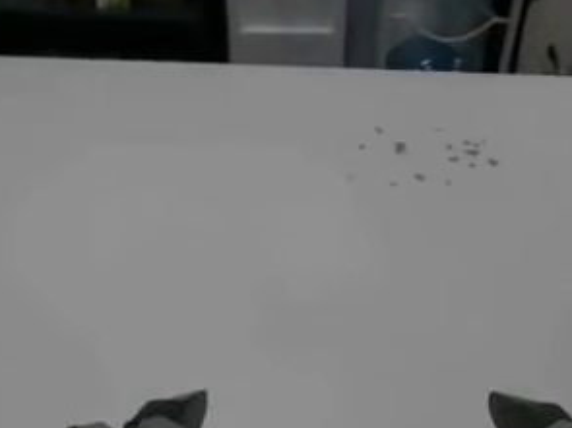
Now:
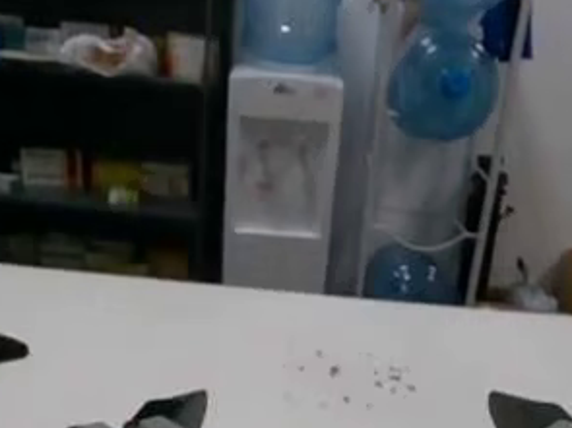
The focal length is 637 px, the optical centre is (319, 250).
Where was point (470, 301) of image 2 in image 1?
hidden
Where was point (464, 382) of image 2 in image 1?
[550, 153]
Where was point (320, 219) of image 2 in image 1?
[334, 11]
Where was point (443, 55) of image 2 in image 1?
out of view
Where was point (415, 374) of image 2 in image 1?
[494, 148]
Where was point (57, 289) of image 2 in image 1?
[59, 79]
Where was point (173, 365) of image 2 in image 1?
[211, 151]
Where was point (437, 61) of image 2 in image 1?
out of view
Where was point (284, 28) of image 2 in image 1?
out of view
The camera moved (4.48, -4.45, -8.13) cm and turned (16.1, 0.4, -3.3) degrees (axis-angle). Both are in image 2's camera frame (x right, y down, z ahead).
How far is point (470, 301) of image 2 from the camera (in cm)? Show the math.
Same point in image 1: hidden, so can't triangulate
Depth by eye ≈ 186.4 cm
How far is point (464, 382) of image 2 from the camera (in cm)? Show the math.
Same point in image 1: (550, 153)
Lens distortion: small
Corrected for the turn = (550, 153) rotated by (-16.1, -0.4, 3.3) degrees = (545, 346)
Parallax in x = 545 − 464 = 81 px
Pixels from centre = 545 − 319 = 226 px
Depth = (focal length × move right − pixels from centre × move ahead) ÷ parallax = (637 × 4.48 − 226 × (-8.13)) ÷ 81 = (2853.76 − (-1837.38)) ÷ 81 = 4691.14 ÷ 81 = 57.9 cm
